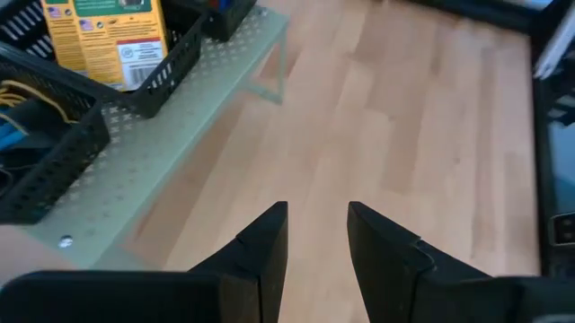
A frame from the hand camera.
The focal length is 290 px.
> The pale green perforated riser near [181, 135], left or right of the fingertips, and how much?
Left: 0.109 metres.
> distance camera the pale green perforated riser near [181, 135]
0.262 metres.
